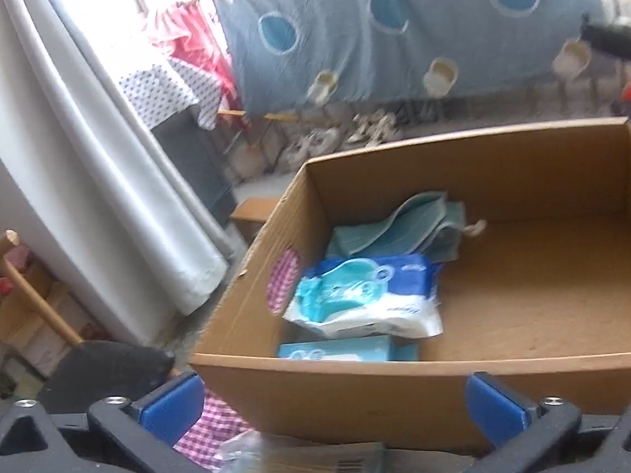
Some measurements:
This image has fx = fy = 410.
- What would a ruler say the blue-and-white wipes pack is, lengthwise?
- 0.133 m.
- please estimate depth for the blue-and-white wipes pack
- 0.368 m.
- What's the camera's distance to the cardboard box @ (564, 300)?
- 0.326 m.
